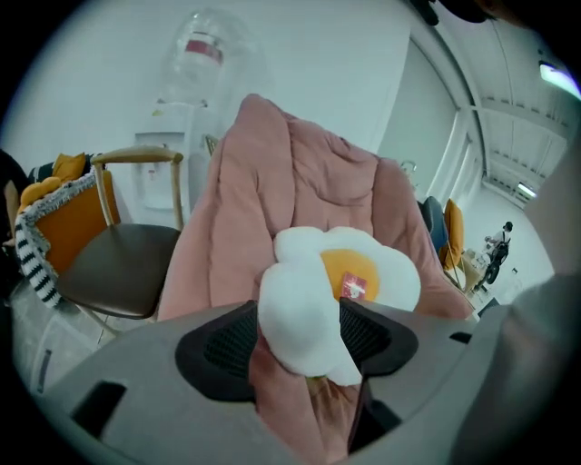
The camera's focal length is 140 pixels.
What is the depth value of the white petal at x=300, y=318 in m? Just the number.

0.119

Please report the distance between the lens and pixel x=272, y=323. Use m. Just the number.

0.114

Distance of pixel x=304, y=147 from camera < 0.56 meters? Write 1 for yes and 0 for no.

1

